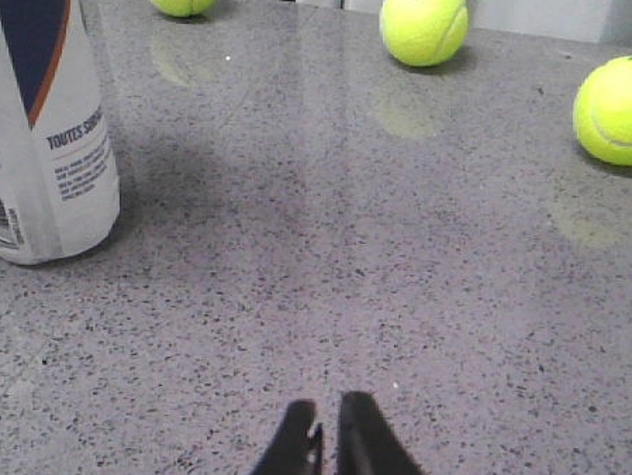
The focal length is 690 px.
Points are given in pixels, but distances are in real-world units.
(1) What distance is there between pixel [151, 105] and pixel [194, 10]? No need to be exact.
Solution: 6 in
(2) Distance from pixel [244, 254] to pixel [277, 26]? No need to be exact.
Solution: 13 in
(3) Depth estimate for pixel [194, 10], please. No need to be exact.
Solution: 24 in
